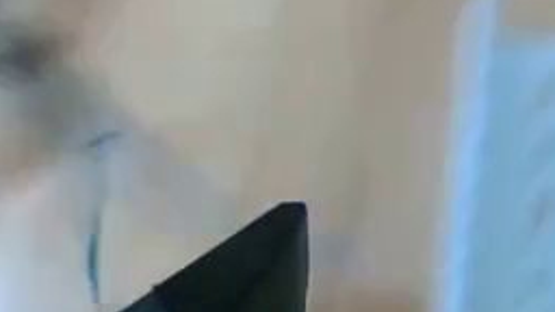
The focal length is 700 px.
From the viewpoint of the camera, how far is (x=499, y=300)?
24.5 centimetres

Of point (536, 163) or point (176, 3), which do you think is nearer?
point (536, 163)

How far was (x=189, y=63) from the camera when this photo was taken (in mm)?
318

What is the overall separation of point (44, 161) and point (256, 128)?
0.10 m

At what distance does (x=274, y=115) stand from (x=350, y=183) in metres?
0.04

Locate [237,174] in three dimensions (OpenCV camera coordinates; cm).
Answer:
(-1.5, 0.7, 29.3)

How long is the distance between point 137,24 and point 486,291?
197 millimetres

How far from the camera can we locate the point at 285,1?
314 mm

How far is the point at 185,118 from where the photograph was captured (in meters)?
0.31

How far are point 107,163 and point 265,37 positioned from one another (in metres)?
0.09

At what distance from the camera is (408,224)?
0.26m

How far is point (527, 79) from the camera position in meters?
0.27

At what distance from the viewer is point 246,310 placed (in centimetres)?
7.6

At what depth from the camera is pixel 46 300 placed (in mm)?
301

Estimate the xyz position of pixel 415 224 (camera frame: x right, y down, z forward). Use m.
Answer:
(0.053, 0.026, 0.263)

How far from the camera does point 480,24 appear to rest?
0.922ft

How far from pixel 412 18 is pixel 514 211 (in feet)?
0.31

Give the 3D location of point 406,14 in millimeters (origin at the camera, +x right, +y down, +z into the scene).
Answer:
(56, -61, 294)
